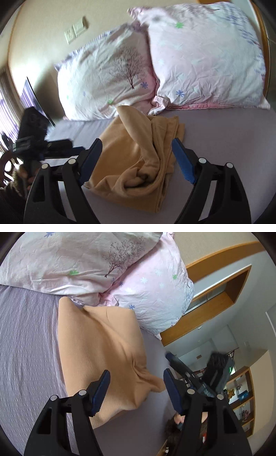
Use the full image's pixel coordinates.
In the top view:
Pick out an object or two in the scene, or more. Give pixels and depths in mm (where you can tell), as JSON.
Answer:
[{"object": "switch plate", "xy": [75, 32], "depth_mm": 349}, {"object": "tan garment", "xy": [141, 155]}]

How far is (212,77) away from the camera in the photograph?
210mm

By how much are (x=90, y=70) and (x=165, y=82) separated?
25.0cm

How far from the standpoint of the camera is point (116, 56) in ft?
0.962

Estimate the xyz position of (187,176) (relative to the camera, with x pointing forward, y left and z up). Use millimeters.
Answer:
(69, -42, -53)

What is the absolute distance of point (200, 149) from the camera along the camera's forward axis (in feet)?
0.653

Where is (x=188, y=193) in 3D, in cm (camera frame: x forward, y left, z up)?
(13.3, -9.2, -14.7)

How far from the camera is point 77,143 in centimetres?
34.8

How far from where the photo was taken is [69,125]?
1.638 feet

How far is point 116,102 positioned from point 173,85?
19.3 cm

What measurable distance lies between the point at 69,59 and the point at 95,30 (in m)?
0.178

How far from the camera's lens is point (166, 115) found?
1.109 feet

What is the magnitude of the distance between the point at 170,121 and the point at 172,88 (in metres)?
0.096

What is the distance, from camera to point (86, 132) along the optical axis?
1.288 ft

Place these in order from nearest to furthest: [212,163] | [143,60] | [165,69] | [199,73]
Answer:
[212,163] < [199,73] < [165,69] < [143,60]

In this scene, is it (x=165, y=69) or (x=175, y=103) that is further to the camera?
(x=175, y=103)

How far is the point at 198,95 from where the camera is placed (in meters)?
0.264
